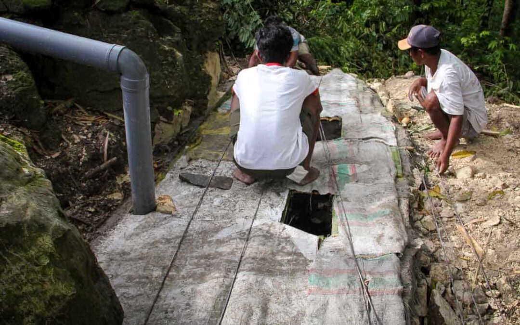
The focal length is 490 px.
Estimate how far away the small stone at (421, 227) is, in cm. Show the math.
Edges: (415, 221), (428, 233)
Physical size ~ 12.6 cm
Size in the image = sqrt((428 - 415)**2 + (233 - 221)**2) = 18 px
Distance = focal length * physical size / size in the image = 490 * 12.6 / 18 = 343.0 cm
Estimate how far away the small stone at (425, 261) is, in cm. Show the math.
Edges: (421, 251), (421, 267)
Physical size ~ 10.1 cm
Size in the image = 267 - 251 = 16 px
Distance = focal length * physical size / size in the image = 490 * 10.1 / 16 = 309.3 cm
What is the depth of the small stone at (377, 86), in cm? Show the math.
Edges: (372, 81), (383, 92)
Physical size ~ 20.3 cm
Size in the image = sqrt((383 - 372)**2 + (92 - 81)**2) = 16 px
Distance = focal length * physical size / size in the image = 490 * 20.3 / 16 = 621.7 cm
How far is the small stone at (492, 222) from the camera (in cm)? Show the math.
Edges: (482, 224), (501, 218)
Physical size ~ 14.0 cm
Size in the image = sqrt((501 - 482)**2 + (224 - 218)**2) = 20 px
Distance = focal length * physical size / size in the image = 490 * 14.0 / 20 = 343.0 cm
